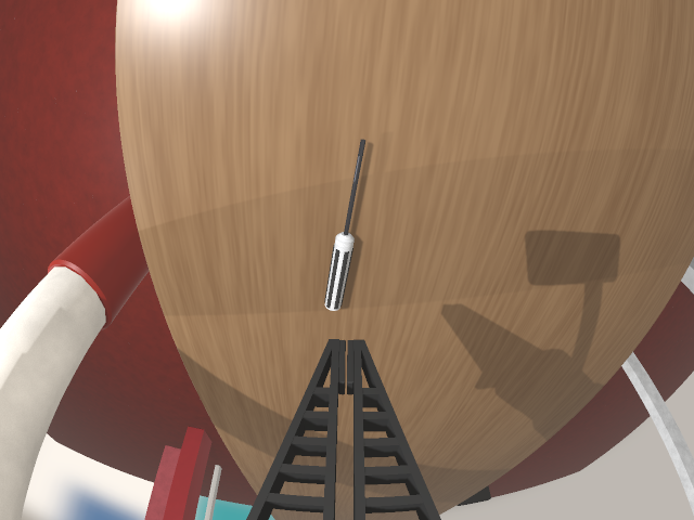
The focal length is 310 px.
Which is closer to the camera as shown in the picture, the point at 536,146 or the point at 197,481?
the point at 536,146

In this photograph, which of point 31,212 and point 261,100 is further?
point 31,212

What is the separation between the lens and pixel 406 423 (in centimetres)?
37.1

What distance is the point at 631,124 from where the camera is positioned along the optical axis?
0.157 m

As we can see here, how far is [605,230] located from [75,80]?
4.141ft

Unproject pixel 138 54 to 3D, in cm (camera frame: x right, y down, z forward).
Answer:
(-13.4, -13.2, 13.8)

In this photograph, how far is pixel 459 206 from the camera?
0.203 metres

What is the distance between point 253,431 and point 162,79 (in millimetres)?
434

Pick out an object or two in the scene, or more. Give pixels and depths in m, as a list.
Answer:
- screwdriver [343, 249]: 0.206 m

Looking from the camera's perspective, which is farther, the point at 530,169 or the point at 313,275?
the point at 313,275

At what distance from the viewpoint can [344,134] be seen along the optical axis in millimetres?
177

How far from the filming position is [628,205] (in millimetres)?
197

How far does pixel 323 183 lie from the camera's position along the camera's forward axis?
0.194 meters

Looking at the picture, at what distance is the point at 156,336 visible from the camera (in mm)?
1190

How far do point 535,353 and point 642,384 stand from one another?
1.319 m

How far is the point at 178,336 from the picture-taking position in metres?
0.275

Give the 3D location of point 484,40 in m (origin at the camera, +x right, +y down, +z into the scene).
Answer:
(0.082, -0.131, 0.141)

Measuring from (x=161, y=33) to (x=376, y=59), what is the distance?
0.136 m
